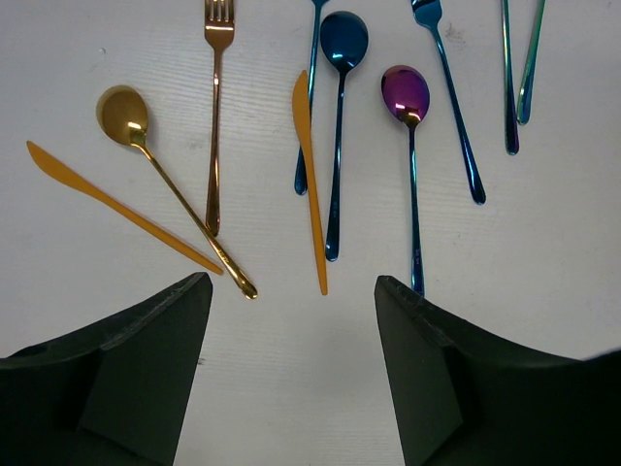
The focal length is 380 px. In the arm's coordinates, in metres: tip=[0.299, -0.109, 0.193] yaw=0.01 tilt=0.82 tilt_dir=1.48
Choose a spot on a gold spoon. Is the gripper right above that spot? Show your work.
Gold spoon: pixel (121, 109)
Going straight down, the gripper lands at: (279, 245)
Error right in the picture ≈ -0.123 m
Error up in the picture ≈ 0.109 m
Picture right, in the arm's axes = (cos(yaw), sin(yaw)) = (cos(0.01), sin(0.01)) = (1.000, 0.010)
Picture up, in the arm's axes = (-sin(yaw), cos(yaw)) = (-0.010, 1.000)
Move = error right × picture right + error up × picture up = -0.123 × (1.000, 0.010) + 0.109 × (-0.010, 1.000) = (-0.124, 0.108) m
Goal = tip + move = (0.299, -0.109) + (-0.124, 0.108) = (0.175, -0.001) m
Distance to move = √((-0.124)² + 0.108²) = 0.164 m
Lined up (within 0.02 m)? 0.164 ≥ 0.02, so no
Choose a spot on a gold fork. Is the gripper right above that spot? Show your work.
Gold fork: pixel (220, 31)
Going straight down, the gripper lands at: (279, 245)
Error right in the picture ≈ -0.046 m
Error up in the picture ≈ 0.172 m
Picture right, in the arm's axes = (cos(yaw), sin(yaw)) = (cos(0.01), sin(0.01)) = (1.000, 0.010)
Picture up, in the arm's axes = (-sin(yaw), cos(yaw)) = (-0.010, 1.000)
Move = error right × picture right + error up × picture up = -0.046 × (1.000, 0.010) + 0.172 × (-0.010, 1.000) = (-0.048, 0.172) m
Goal = tip + move = (0.299, -0.109) + (-0.048, 0.172) = (0.251, 0.063) m
Distance to move = √((-0.048)² + 0.172²) = 0.179 m
Lined up (within 0.02 m)? 0.179 ≥ 0.02, so no
